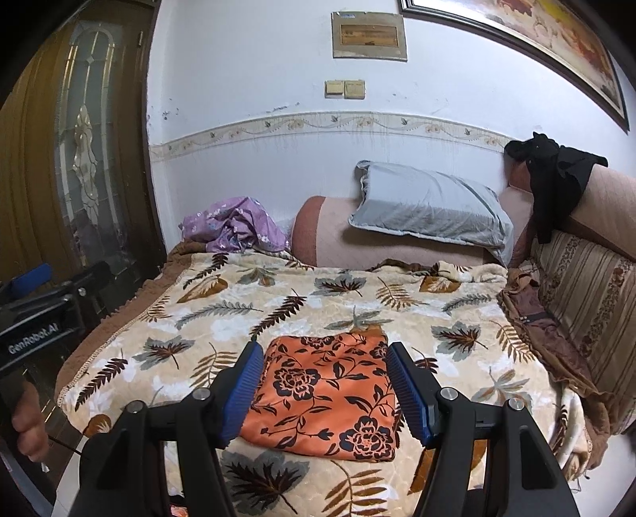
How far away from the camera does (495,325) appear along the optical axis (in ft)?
1.77

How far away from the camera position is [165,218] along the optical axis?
3.833 ft

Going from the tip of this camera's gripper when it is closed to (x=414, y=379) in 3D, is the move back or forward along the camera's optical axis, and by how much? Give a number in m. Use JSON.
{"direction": "back", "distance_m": 0.044}

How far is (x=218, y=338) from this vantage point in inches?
21.13

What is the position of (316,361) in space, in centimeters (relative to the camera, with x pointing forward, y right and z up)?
(42.5, -1.1, -14.7)

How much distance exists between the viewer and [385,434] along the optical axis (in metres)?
0.30

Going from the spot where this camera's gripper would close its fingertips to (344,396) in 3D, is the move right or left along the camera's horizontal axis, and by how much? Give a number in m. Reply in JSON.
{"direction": "right", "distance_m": 0.033}

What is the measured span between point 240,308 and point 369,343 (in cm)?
36.7

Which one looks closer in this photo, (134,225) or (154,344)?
(154,344)

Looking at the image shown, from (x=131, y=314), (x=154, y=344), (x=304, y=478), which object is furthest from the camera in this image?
(x=131, y=314)

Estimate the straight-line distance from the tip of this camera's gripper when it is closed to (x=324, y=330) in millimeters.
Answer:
460

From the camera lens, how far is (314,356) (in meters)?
0.45

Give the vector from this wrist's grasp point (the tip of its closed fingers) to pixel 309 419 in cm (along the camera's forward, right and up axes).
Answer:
(18.6, -2.0, -16.6)

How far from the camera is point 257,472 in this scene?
27.5 cm

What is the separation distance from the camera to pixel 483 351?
478 mm

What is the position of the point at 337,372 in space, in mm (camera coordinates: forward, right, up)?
(393, 25, -157)

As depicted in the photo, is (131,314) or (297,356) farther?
(131,314)

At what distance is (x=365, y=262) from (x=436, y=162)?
583 mm

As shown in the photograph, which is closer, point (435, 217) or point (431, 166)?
point (435, 217)

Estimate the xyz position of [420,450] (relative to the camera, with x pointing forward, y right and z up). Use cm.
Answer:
(29.6, 15.6, -27.1)

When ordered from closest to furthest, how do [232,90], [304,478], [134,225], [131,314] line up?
1. [304,478]
2. [131,314]
3. [232,90]
4. [134,225]

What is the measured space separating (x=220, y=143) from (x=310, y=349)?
106.8 centimetres

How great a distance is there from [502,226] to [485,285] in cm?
21.3

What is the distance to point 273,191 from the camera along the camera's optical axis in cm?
107.1

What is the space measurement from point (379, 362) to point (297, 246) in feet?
1.87

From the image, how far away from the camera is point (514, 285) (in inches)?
25.02

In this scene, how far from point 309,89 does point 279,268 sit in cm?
79.5
